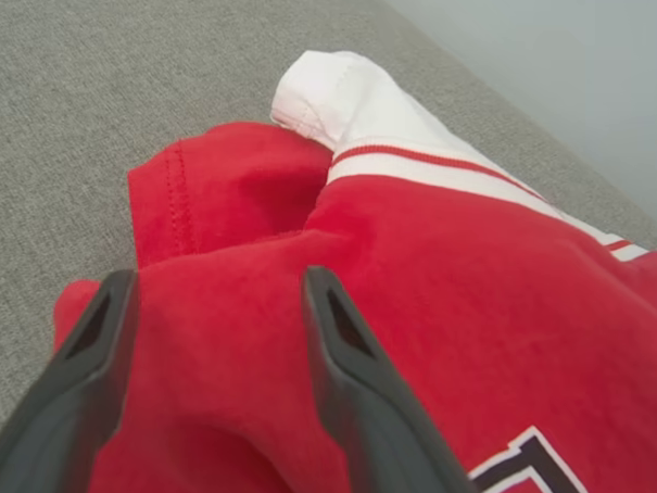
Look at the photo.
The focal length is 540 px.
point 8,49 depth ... 19.6 cm
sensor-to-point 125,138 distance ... 19.2 cm
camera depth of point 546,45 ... 39.7 cm
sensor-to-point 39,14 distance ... 21.3 cm
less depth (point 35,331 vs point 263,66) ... point 35,331
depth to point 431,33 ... 44.5 cm
